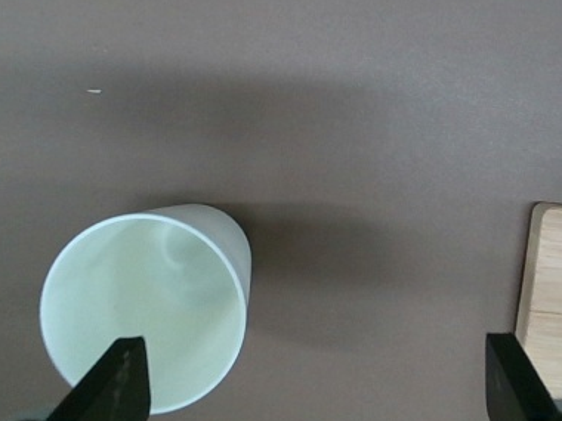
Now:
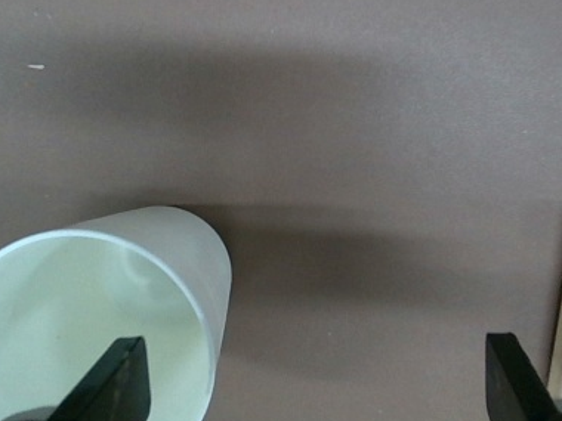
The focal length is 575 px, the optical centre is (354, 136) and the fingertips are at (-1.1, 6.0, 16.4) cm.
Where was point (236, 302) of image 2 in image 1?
[255, 283]
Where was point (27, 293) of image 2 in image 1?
[98, 268]
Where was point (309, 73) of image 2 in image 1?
[315, 96]
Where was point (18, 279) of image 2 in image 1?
[94, 254]
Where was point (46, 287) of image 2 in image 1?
[116, 261]
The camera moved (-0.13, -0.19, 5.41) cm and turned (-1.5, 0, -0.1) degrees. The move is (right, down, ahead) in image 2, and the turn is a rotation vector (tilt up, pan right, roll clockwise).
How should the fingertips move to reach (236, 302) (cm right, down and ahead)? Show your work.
In image 1: (255, 283)
Lens distortion: small
With the camera's turn undone = (255, 283) rotated by (1.5, 0, 0.1) degrees = (255, 267)
Parallax in y = 267 - 302 = -35 px
Pixels from centre = 267 - 136 = 131 px
Depth = (focal length * move down - pixels from centre * move ahead) / parallax = (575 * (-0.19) - 131 * 5.41) / (-35) = (-109.25 - 708.71) / (-35) = -817.96 / (-35) = 23.4 cm
Right of the camera = (x - centre x) * depth / focal length = (236 - 354) * 23.4 / 575 = -4.8 cm
Down from the camera = (y - centre y) * depth / focal length = (302 - 136) * 23.4 / 575 = 6.8 cm
Offset = (right, down, depth) - fingertips = (-4.8, 6.8, 23.4) - (-1.1, 6.0, 16.4) = (-3.7, 0.8, 7.0) cm
Between the fingers? no
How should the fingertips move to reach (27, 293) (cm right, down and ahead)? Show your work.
In image 1: (98, 268)
Lens distortion: small
With the camera's turn undone = (98, 268) rotated by (1.5, 0, 0.1) degrees = (99, 252)
Parallax in x = 99 - 27 = 72 px
Pixels from centre = 99 - 354 = -255 px
Depth = (focal length * move right - pixels from centre * move ahead) / parallax = (575 * (-0.13) - (-255) * 5.41) / 72 = (-74.75 - (-1379.55)) / 72 = 1304.8 / 72 = 18.1 cm
Right of the camera: about -10.4 cm
Down from the camera: about 5.0 cm
Offset = (right, down, depth) - fingertips = (-10.4, 5.0, 18.1) - (-1.1, 6.0, 16.4) = (-9.3, -1.0, 1.7) cm
Between the fingers? no
